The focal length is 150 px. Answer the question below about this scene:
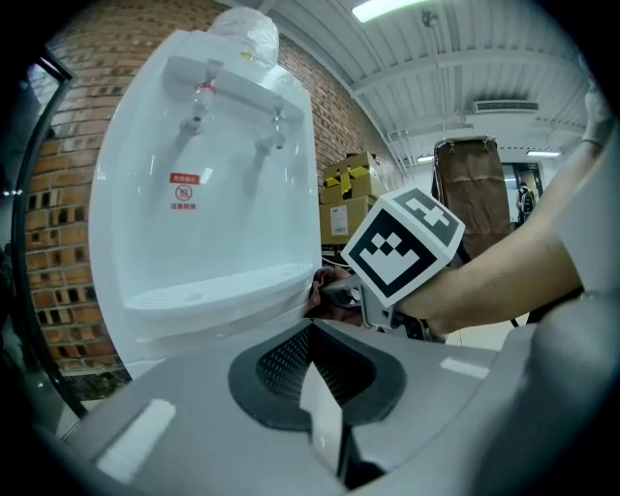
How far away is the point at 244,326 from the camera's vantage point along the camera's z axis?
0.148 meters

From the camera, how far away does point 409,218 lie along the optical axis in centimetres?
8.0

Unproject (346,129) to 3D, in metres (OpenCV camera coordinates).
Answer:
(0.387, -1.206, 1.244)

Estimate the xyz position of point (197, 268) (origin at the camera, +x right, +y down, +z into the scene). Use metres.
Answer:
(-0.123, 0.025, 0.139)

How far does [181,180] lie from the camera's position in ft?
0.407

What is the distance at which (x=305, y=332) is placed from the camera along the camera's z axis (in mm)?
90

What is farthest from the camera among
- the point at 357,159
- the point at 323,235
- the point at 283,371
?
the point at 323,235

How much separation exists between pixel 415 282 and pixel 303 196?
20.5cm

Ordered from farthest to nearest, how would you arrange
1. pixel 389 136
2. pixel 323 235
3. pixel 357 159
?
1. pixel 389 136
2. pixel 323 235
3. pixel 357 159

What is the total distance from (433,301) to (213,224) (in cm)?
22.5

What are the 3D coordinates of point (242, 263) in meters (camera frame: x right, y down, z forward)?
(-0.085, 0.021, 0.180)

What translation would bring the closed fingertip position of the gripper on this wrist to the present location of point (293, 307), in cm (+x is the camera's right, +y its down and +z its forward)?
(-3.0, 3.5, 9.4)

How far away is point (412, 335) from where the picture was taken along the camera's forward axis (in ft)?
0.387

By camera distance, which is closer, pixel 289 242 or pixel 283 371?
pixel 283 371

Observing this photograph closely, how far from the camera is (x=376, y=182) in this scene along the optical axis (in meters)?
0.678

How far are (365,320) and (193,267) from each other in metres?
0.189

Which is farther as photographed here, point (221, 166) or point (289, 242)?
point (289, 242)

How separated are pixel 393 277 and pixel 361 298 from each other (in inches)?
1.76

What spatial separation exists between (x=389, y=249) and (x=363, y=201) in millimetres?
623

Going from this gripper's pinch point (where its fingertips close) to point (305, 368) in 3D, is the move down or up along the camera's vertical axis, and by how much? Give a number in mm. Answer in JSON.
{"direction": "down", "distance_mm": 38}

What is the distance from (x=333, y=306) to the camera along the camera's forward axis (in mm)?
201

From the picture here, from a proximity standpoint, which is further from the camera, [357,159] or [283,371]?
[357,159]

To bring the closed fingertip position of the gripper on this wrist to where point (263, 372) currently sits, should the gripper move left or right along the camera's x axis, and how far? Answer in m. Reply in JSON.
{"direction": "left", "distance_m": 0.029}

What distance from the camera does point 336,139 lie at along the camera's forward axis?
3.581 feet

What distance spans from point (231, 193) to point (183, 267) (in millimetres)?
105

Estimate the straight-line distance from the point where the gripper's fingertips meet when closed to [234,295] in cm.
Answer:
7.1

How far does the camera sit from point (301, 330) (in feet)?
0.285
